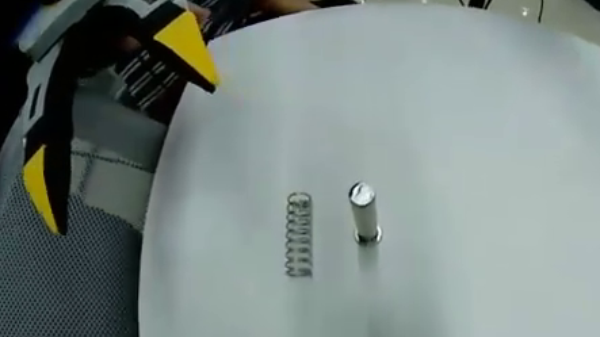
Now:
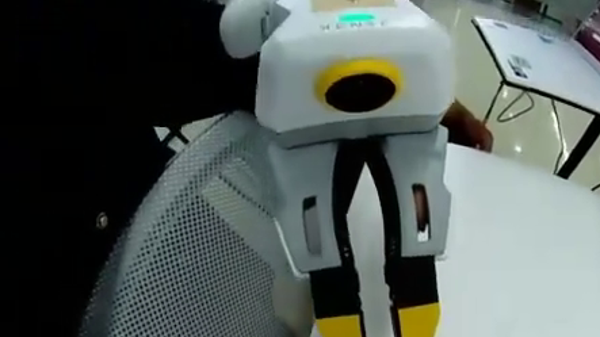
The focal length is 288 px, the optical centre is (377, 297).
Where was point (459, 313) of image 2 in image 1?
[283, 160]
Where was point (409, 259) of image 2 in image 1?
moved
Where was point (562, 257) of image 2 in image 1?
[440, 64]
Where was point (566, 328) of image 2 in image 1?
[467, 135]
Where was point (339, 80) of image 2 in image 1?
moved
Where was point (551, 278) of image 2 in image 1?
[426, 85]
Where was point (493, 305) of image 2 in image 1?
[332, 134]
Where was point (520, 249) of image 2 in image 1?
[370, 68]
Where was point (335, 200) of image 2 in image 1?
moved
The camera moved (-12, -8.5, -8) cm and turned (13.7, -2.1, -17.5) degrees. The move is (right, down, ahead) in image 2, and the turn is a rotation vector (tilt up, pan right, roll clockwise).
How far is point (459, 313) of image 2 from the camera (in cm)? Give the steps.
In image 1: (283, 160)
Lens distortion: too large to triangulate
Depth by eye ≈ 28.8 cm
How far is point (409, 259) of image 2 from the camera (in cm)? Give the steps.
In image 1: it moved, so can't triangulate
Depth by eye ≈ 13.2 cm
